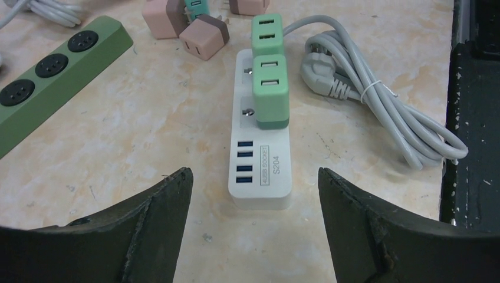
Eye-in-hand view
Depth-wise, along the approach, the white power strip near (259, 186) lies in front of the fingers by 16 mm.
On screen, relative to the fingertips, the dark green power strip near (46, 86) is higher.
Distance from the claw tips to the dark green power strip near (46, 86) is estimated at 268 mm.
